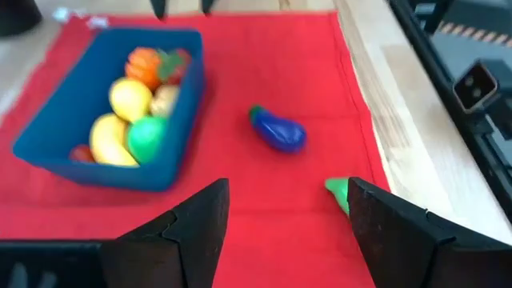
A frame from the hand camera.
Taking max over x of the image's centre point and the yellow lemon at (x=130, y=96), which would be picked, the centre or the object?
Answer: the centre
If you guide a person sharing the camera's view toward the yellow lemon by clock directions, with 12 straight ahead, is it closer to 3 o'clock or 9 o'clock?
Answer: 9 o'clock
